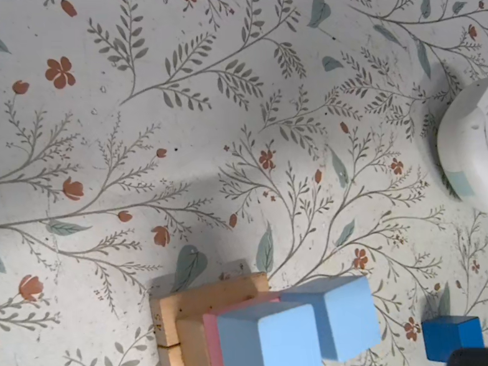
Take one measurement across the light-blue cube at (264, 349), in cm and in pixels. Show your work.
Real size ≈ 4.0 cm
Opposite edges: (223, 357), (317, 341)
Apparent size = sqrt((317 - 223)^2 + (357 - 341)^2) = 95 px
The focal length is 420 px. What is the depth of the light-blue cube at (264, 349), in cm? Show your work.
Depth = focal length * real size / apparent size = 420 * 4.0 / 95 = 17.7 cm
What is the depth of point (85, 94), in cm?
23.6
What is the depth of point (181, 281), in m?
0.25
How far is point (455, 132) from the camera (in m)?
0.35
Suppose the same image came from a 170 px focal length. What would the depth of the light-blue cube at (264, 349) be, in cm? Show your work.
Depth = focal length * real size / apparent size = 170 * 4.0 / 95 = 7.2 cm
